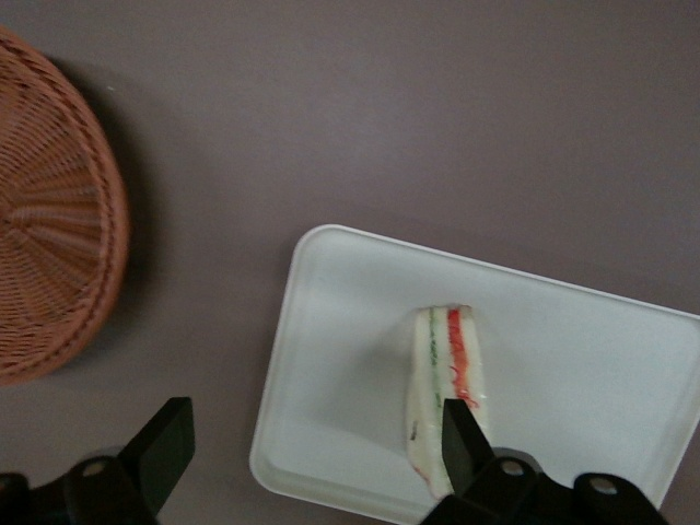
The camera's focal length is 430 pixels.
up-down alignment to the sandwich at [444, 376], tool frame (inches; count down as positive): 2
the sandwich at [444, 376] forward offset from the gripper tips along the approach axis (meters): 0.16
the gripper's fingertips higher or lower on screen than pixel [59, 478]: higher
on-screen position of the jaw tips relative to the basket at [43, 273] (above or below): below
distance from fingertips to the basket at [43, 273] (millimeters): 338
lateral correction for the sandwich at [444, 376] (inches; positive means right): 3
